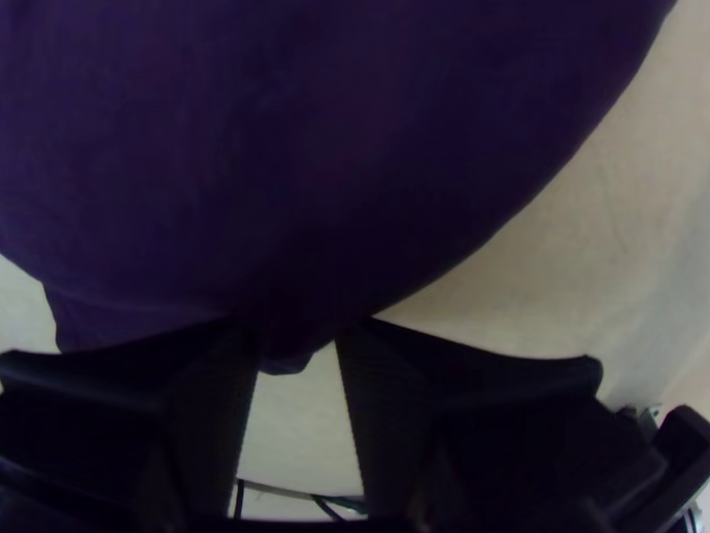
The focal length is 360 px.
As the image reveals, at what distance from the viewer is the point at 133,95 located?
3.71 inches

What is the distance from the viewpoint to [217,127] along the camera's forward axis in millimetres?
100

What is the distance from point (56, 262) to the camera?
114 mm

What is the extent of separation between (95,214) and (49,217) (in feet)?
0.089

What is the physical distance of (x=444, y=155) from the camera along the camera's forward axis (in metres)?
0.100

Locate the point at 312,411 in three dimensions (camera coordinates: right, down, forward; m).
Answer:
(-0.017, 0.067, 0.152)

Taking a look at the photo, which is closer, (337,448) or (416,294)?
(416,294)

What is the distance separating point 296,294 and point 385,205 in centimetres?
4.1

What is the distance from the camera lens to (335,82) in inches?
3.71

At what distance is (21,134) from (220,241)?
0.350ft

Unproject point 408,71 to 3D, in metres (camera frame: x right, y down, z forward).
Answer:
(0.017, -0.056, 0.092)

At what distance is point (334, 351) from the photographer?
0.418ft

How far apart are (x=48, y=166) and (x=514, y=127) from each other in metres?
0.174

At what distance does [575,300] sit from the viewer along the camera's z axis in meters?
0.119

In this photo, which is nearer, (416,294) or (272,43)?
(272,43)

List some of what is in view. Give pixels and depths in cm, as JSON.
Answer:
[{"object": "shirt", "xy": [241, 143], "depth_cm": 10.2}]

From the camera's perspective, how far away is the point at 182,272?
0.118 meters
